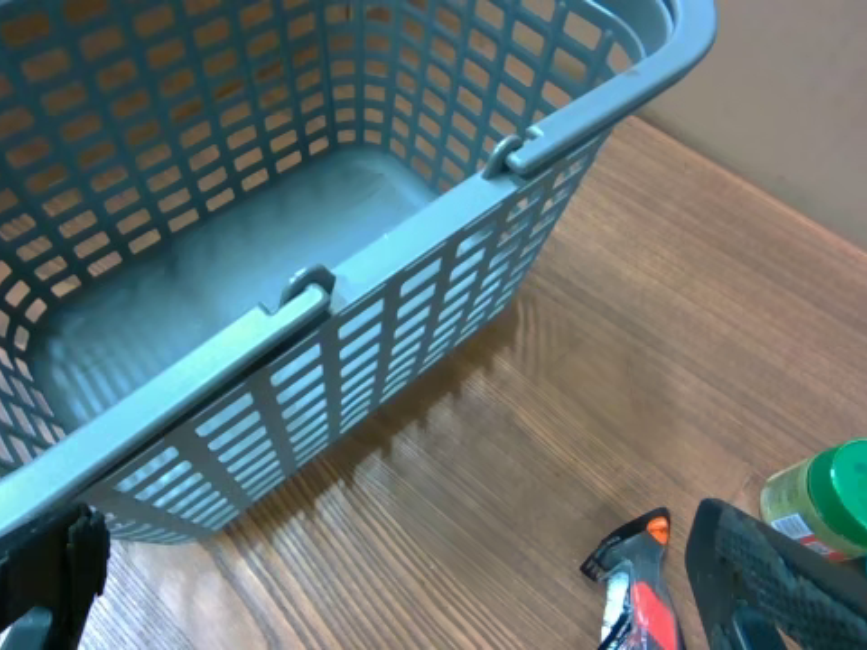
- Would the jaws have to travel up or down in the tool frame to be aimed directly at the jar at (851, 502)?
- Down.
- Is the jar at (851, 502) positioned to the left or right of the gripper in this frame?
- Right.
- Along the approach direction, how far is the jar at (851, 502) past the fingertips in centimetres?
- 20.2 cm.
